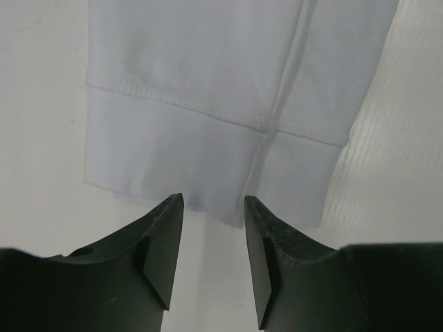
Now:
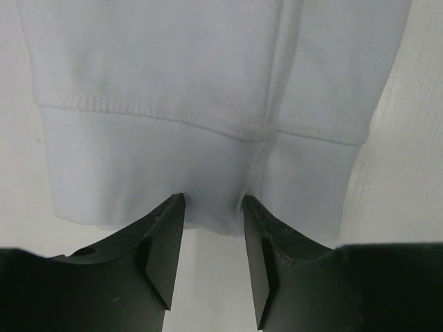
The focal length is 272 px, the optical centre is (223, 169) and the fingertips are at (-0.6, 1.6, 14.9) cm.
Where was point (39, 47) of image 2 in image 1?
[98, 41]
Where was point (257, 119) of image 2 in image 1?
[266, 112]
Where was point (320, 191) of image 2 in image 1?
[307, 184]
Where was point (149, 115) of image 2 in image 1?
[178, 105]
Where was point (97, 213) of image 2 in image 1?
[119, 182]
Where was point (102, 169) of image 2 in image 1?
[129, 147]
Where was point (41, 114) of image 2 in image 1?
[90, 95]
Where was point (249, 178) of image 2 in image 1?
[253, 167]
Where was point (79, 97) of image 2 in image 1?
[125, 83]
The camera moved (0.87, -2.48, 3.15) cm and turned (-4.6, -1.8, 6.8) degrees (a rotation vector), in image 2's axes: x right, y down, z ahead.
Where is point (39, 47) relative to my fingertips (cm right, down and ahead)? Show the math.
Same point in image 1: (98, 41)
Lens distortion: small
Without the rotation = (98, 41) rotated by (4.6, 1.8, -6.8) degrees = (88, 31)
Shift in x = 88 − 39 = 49 px
Pixels from centre = 88 − 223 = -135 px
Depth = (focal length × move right − pixels from centre × move ahead) ÷ shift = (272 × 0.87 − (-135) × 3.15) ÷ 49 = (236.64 − (-425.25)) ÷ 49 = 661.89 ÷ 49 = 13.5 cm
Right of the camera ≈ -9.3 cm
Down from the camera ≈ -6.2 cm
From the fingertips = (right, down, depth) − fingertips = (-9.3, -6.2, 13.5) − (-0.6, 1.6, 14.9) = (-8.7, -7.8, -1.4) cm
Between the fingers? no
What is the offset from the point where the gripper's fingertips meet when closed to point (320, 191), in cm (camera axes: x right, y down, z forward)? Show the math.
Same point in image 1: (307, 184)
Lens distortion: small
Without the rotation = (307, 184) rotated by (4.6, 1.8, -6.8) degrees = (316, 152)
Shift in y = 152 − 191 = -39 px
Pixels from centre = 152 − 169 = -17 px
Depth = (focal length × move down − pixels from centre × move ahead) ÷ shift = (272 × (-2.48) − (-17) × 3.15) ÷ (-39) = (-674.56 − (-53.55)) ÷ (-39) = -621.01 ÷ (-39) = 15.9 cm
Right of the camera = (x − centre x) × depth ÷ focal length = (320 − 223) × 15.9 ÷ 272 = 5.7 cm
Down from the camera = (y − centre y) × depth ÷ focal length = (191 − 169) × 15.9 ÷ 272 = 1.3 cm
From the fingertips = (right, down, depth) − fingertips = (5.7, 1.3, 15.9) − (-0.6, 1.6, 14.9) = (6.3, -0.3, 1.0) cm
Between the fingers? no
